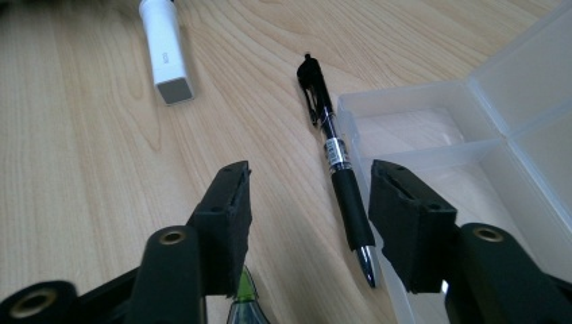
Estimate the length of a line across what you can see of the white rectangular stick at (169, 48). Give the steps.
True span ≈ 2.0 cm
Endpoints: (150, 53), (181, 46)
Span in the image = √((181 - 150)² + (53 - 46)²) = 32 px
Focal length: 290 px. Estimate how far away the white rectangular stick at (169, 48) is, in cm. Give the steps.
Distance from the camera = focal length · true span / span in the image = 290 · 2.0 / 32 = 18.1 cm
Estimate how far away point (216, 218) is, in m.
0.069
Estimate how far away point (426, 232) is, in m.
0.069
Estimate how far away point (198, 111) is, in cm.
18.3
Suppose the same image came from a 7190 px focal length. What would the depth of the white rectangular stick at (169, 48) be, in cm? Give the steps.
Distance from the camera = focal length · true span / span in the image = 7190 · 2.0 / 32 = 449.4 cm
